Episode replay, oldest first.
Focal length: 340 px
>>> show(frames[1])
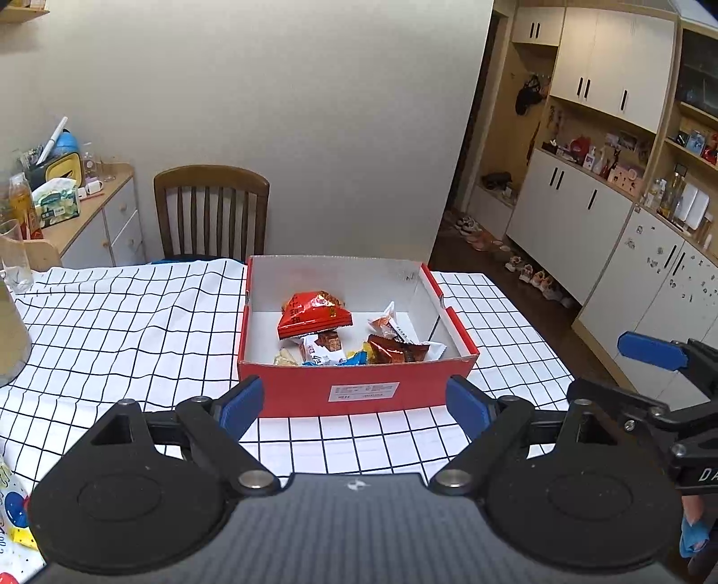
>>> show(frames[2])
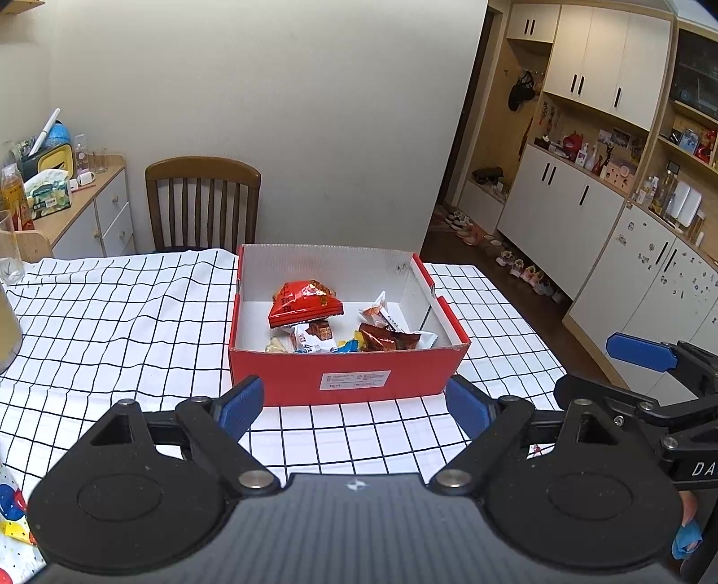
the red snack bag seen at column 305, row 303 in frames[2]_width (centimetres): 5.8
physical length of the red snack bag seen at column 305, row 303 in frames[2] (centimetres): 8.5
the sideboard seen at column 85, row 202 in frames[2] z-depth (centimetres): 65.2
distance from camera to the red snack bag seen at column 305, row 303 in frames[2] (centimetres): 45.8
